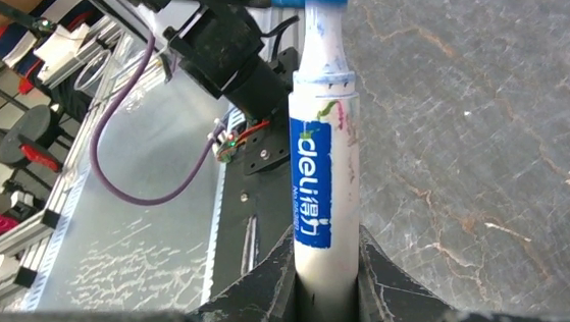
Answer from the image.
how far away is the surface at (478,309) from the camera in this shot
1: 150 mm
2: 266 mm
2
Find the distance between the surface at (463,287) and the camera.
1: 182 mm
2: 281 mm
2
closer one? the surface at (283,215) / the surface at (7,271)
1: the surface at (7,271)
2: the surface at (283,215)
2
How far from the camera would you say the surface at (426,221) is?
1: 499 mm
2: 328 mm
2
